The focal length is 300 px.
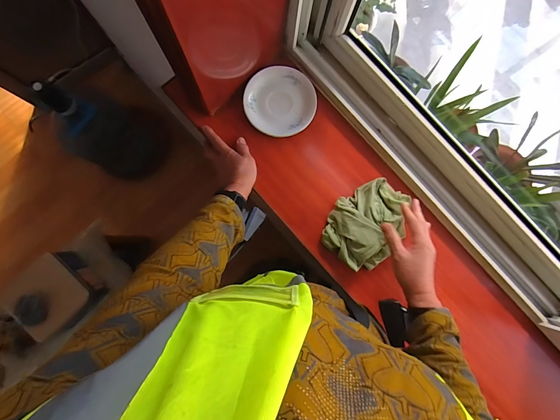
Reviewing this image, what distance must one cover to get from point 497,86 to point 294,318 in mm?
1865

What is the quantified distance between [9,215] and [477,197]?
1.836 meters

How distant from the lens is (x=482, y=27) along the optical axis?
1645 millimetres

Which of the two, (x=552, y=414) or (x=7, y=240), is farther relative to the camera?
(x=7, y=240)

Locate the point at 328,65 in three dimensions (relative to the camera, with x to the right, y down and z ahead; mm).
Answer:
(99, -294, 615)

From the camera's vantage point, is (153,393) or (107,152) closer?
(153,393)

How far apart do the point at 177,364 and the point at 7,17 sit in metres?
1.555

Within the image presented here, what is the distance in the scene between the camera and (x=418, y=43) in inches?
58.53

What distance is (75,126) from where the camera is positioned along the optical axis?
1.023m

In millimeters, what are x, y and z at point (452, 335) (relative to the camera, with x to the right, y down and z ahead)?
(249, 181, 435)

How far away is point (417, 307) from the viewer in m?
0.458

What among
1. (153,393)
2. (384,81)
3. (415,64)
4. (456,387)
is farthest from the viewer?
(415,64)

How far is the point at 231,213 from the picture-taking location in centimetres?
48.4

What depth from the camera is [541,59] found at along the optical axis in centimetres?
157.0

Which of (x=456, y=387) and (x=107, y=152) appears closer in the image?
(x=456, y=387)

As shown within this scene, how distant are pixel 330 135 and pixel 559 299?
1.786ft

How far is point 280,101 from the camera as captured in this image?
0.617 metres

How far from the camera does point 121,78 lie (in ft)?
4.630

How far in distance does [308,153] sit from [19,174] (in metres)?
1.485

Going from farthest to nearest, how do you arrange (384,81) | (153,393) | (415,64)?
(415,64) > (384,81) > (153,393)

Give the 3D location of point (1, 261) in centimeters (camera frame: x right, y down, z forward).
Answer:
(-131.6, 24.3, 142.6)

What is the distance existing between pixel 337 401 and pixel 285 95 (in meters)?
0.543

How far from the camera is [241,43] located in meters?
0.653
